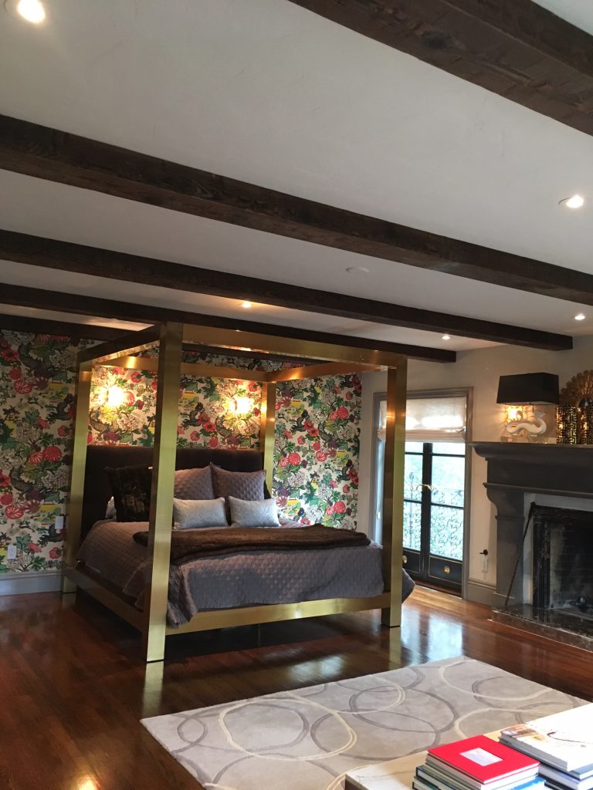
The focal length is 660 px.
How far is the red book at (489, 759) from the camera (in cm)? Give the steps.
Opposite edges: (425, 760), (539, 767)
True span ~ 33.3 cm
Apparent span = sqrt((539 - 425)**2 + (767 - 760)**2) = 114 px
Distance = focal length * true span / apparent span = 660 * 33.3 / 114 = 192.8 cm
